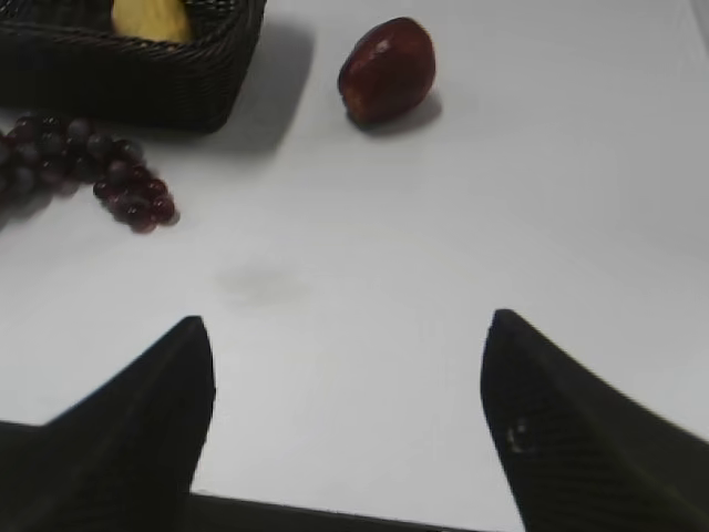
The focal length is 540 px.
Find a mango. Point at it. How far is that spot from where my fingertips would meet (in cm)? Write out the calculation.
Where the fingertips would meet: pixel (351, 359), depth: about 12.1 cm
Mango: pixel (150, 17), depth: about 44.1 cm
Forward = object depth - fingertip depth = 44.1 - 12.1 = 32.0 cm
Right of the fingertips: about -16.5 cm
Down from the fingertips: about -21.0 cm
Distance = sqrt(forward^2 + right^2 + down^2) = sqrt(32.0^2 + (-16.5)^2 + (-21.0)^2) = 41.7 cm
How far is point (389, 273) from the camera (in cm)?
38.7
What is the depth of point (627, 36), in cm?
53.9
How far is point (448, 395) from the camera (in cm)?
33.9
